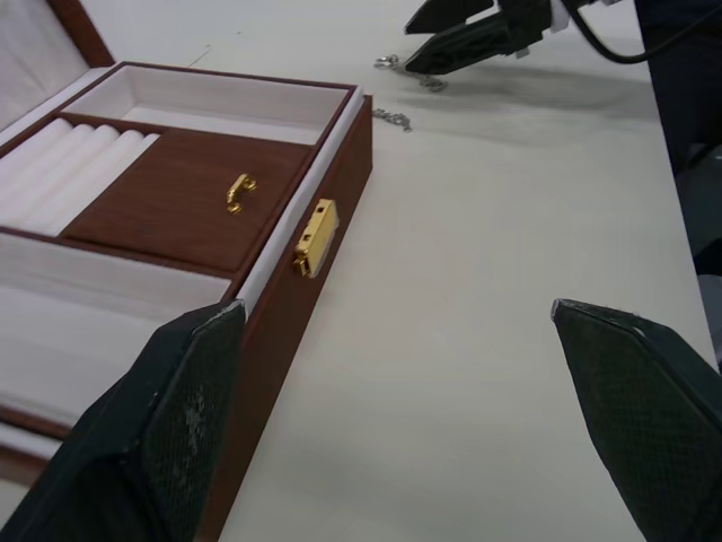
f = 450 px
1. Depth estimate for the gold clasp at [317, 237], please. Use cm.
18.1 centimeters
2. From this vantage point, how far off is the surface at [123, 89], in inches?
10.7 inches
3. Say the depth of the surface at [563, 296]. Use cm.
21.1 centimeters
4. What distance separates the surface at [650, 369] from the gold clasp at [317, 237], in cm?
13.2 centimeters
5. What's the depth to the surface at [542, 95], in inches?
13.4 inches
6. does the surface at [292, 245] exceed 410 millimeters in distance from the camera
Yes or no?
no
